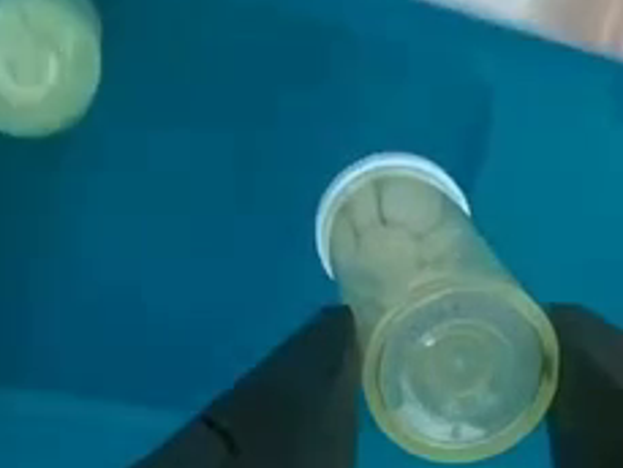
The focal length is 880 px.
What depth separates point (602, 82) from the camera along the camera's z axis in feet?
0.561

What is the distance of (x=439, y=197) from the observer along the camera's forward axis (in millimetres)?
136

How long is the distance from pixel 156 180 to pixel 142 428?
2.53 inches

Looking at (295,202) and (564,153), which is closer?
(564,153)

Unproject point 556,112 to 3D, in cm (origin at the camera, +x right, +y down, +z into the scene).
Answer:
(5.8, -2.9, 20.7)

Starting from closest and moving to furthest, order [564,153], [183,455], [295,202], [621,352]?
[183,455] < [621,352] < [564,153] < [295,202]

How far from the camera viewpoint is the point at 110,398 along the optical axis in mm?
226

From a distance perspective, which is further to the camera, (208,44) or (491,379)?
(208,44)

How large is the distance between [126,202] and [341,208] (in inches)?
3.27

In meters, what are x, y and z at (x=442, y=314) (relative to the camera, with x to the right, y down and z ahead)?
(0.015, 0.009, 0.099)

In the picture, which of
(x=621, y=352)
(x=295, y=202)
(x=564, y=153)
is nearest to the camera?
(x=621, y=352)

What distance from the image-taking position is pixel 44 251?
0.695 ft

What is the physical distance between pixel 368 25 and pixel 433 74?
0.070ft

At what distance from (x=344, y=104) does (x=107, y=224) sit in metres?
0.063

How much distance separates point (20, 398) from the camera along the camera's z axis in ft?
0.726

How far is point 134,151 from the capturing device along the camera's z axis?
0.685ft

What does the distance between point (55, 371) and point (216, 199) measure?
0.187 ft

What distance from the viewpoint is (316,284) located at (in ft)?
0.753

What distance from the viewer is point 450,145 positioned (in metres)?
0.226

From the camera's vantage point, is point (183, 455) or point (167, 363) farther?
point (167, 363)

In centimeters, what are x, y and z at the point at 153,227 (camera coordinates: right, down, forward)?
(-3.7, -0.2, 21.6)

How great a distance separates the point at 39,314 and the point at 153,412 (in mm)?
38

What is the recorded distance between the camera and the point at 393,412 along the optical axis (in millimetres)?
100
